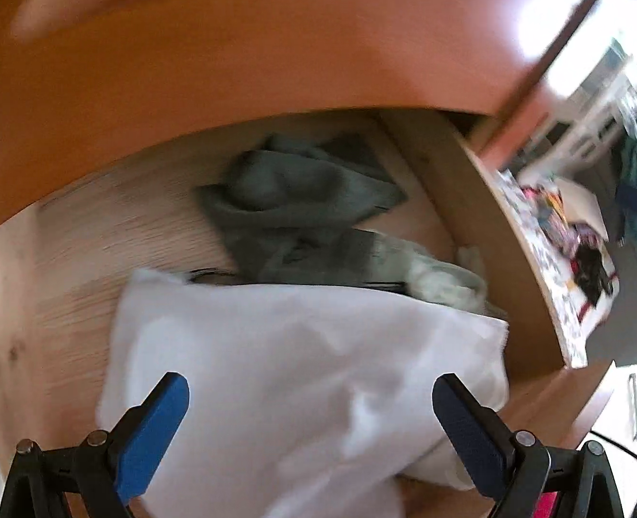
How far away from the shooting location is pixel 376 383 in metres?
0.127

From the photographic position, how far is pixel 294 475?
0.101 m

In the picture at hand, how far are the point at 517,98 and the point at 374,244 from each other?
149mm

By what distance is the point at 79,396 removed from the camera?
130 mm

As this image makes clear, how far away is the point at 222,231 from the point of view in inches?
7.35

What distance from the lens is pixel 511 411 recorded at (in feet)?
0.414

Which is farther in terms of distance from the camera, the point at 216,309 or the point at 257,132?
the point at 257,132

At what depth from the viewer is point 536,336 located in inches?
6.33

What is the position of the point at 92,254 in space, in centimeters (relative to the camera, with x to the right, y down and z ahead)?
(-16.4, -0.8, 17.0)

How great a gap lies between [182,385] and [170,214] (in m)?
0.139

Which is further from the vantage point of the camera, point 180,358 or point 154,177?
point 154,177

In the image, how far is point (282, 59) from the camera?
0.088m

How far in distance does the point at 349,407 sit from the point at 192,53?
15.4cm

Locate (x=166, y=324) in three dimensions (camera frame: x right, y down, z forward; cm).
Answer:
(-8.3, 3.4, 14.3)

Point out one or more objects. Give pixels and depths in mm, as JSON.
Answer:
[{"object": "grey garment", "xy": [290, 202], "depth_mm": 181}]

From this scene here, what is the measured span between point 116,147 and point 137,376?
4.60 inches

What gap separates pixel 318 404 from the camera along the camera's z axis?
12.8 cm

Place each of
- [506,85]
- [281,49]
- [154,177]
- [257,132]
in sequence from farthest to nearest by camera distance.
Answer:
[257,132], [154,177], [506,85], [281,49]
